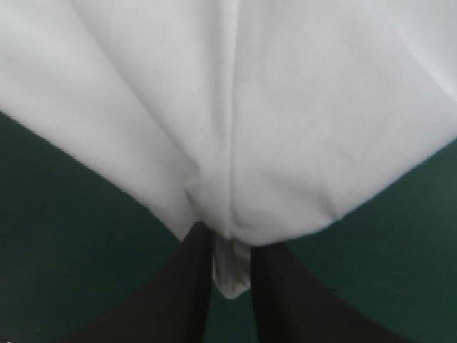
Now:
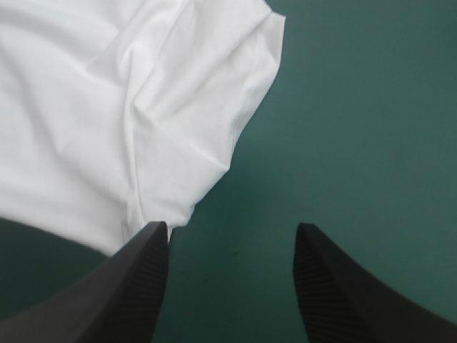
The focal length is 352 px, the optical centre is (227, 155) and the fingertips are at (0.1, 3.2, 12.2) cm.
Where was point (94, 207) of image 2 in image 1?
[140, 131]
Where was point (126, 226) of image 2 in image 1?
[194, 205]
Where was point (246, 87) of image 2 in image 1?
out of view
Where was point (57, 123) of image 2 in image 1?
out of view
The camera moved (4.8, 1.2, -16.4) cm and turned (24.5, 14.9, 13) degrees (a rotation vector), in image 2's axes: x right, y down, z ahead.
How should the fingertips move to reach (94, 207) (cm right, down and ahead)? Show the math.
Same point in image 1: (140, 131)
Lens distortion: small
With the camera's turn undone = (140, 131) rotated by (-24.5, -14.9, -13) degrees = (36, 331)
Parallax in y = 331 − 207 = 124 px
Pixels from centre = 331 − 155 = 176 px
Depth = (focal length × move down − pixels from centre × move ahead) / parallax = (352 × 1.2 − 176 × (-16.4)) / 124 = (422.4 − (-2886.4)) / 124 = 3308.8 / 124 = 26.7 cm
Right of the camera = (x − centre x) × depth / focal length = (94 − 227) × 26.7 / 352 = -10.1 cm
Down from the camera = (y − centre y) × depth / focal length = (207 − 155) × 26.7 / 352 = 3.9 cm
From the fingertips = (right, down, depth) − fingertips = (-10.1, 3.9, 26.7) − (0.1, 3.2, 12.2) = (-10.2, 0.7, 14.5) cm
Between the fingers? no
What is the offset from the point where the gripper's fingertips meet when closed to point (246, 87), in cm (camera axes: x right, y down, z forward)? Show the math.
Same point in image 1: out of view, so can't triangulate
Depth by eye ≈ 28.3 cm
Right of the camera = (x − centre x) × depth / focal length = (246 − 227) × 28.3 / 352 = 1.5 cm
Down from the camera = (y − centre y) × depth / focal length = (87 − 155) × 28.3 / 352 = -5.5 cm
From the fingertips = (right, down, depth) − fingertips = (1.5, -5.5, 28.3) − (0.1, 3.2, 12.2) = (1.4, -8.7, 16.1) cm
Between the fingers? no
